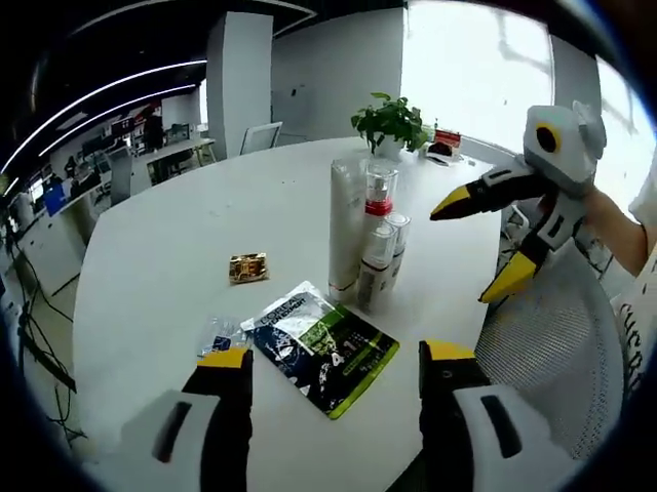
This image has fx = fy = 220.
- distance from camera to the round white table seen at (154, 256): 33.4 centimetres
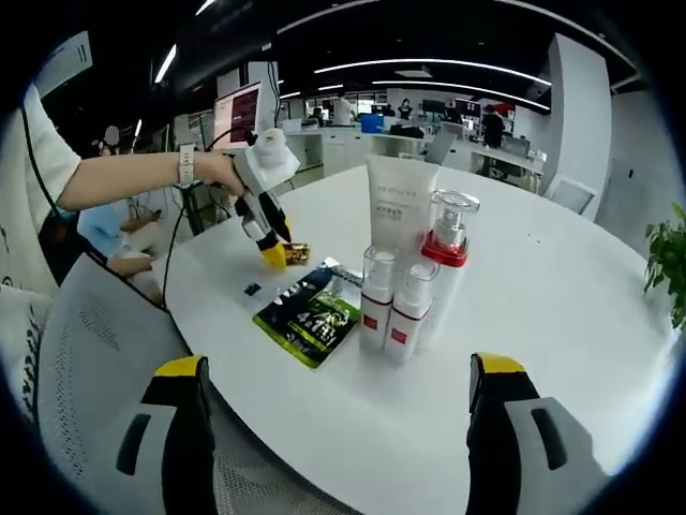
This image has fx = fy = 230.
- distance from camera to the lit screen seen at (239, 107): 56.7 centimetres
